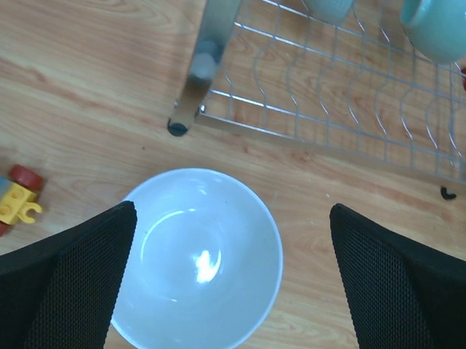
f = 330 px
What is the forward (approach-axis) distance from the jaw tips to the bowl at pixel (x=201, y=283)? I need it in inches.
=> 1.7 inches.
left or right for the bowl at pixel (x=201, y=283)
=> Looks like left.
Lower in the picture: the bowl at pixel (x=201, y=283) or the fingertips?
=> In the picture, the bowl at pixel (x=201, y=283) appears lower than the fingertips.
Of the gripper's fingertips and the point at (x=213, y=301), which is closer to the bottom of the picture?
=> The point at (x=213, y=301) is nearer the bottom of the picture than the gripper's fingertips.
